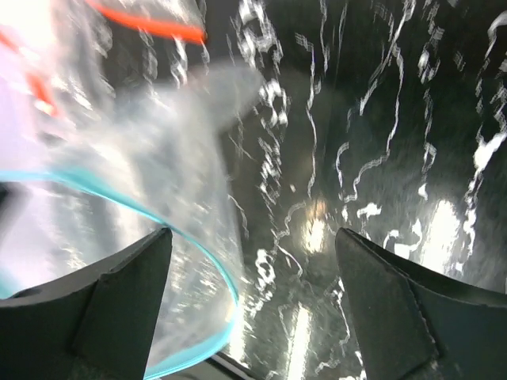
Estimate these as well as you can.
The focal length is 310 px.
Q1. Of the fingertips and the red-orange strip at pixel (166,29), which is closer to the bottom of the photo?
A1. the fingertips

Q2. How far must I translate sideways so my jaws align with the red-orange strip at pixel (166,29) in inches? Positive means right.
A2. -4.1

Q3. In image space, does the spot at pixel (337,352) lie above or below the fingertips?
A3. below

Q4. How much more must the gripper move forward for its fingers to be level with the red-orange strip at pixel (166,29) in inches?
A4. 11.8

